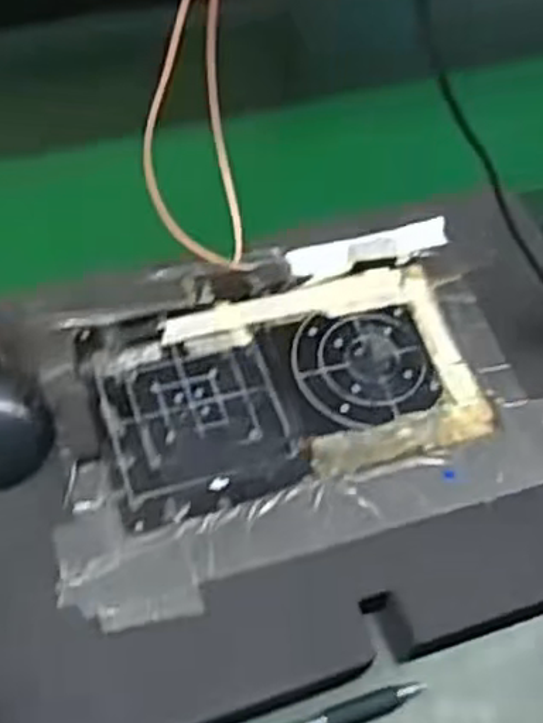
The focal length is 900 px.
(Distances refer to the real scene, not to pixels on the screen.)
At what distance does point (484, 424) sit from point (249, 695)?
0.626ft

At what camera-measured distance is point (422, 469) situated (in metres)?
0.479

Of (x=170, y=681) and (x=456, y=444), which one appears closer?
(x=170, y=681)

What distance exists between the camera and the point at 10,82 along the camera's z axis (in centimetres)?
78.1

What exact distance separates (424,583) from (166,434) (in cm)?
15.6

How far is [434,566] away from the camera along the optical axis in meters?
0.458

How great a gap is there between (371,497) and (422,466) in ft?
0.113

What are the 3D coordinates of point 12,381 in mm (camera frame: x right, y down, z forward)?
(-138, 11, 478)

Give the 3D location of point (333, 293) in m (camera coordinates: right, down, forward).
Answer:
(0.037, -0.041, 0.538)

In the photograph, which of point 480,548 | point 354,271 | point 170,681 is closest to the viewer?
point 170,681

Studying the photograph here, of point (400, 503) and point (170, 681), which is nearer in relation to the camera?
point (170, 681)

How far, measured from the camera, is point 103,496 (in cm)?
46.1

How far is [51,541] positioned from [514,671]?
240mm

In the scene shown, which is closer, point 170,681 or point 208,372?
point 170,681

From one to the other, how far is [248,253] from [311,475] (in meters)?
0.153

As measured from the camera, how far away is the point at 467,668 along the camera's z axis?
449 mm

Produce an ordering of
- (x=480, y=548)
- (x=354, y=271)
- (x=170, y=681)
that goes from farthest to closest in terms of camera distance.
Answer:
(x=354, y=271)
(x=480, y=548)
(x=170, y=681)

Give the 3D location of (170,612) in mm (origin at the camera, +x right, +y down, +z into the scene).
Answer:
(-49, 121, 433)

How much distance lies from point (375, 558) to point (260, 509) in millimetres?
63

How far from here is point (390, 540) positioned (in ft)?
1.502

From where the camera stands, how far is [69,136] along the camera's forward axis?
823 mm

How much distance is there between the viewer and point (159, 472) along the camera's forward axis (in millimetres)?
471

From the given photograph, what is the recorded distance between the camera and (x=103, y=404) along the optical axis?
48.7 centimetres
